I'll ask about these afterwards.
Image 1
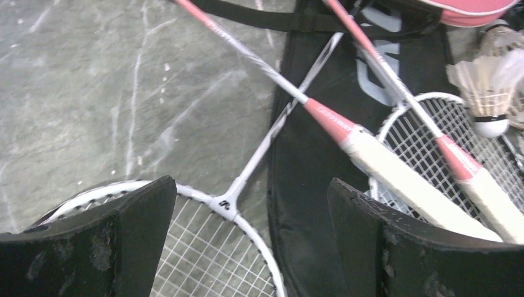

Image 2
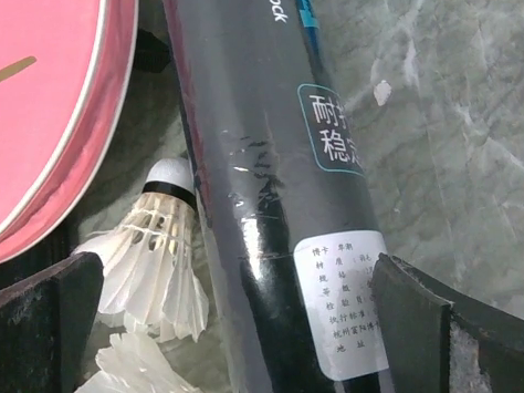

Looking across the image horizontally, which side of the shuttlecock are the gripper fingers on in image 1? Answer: left
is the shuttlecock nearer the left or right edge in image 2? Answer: left
